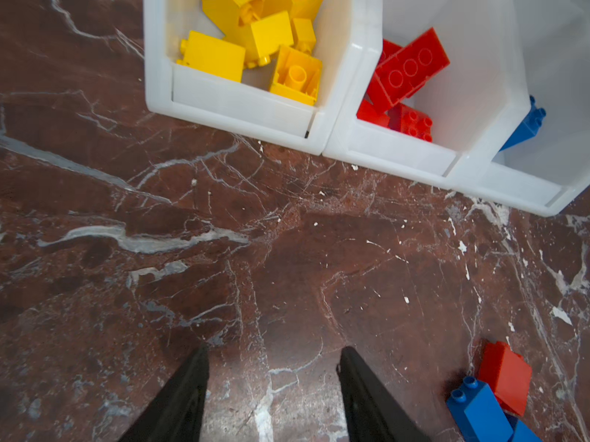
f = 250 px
Operator: Suppose the blue lego at pixel [527, 131] and the yellow brick at pixel [298, 68] swapped spots. In the image, which side of the yellow brick at pixel [298, 68] would the blue lego at pixel [527, 131] then be on: left or right?
Robot: left
Operator: To bring the blue plastic brick at pixel [475, 409] into the middle of the view after focusing on the yellow brick at pixel [298, 68], should I tell the operator to pan left or right?
Robot: right
Operator: Is the smooth white plastic bin at pixel [192, 95] closest to the right or left edge of the photo?
Robot: left
Operator: To centre the blue lego at pixel [527, 131] by trimming the frame, which side should I trim, right or left?
Robot: left
Operator: If I crop the image to keep only what lies left of the gripper, will the blue plastic brick at pixel [475, 409] still be in the crop?
Robot: no
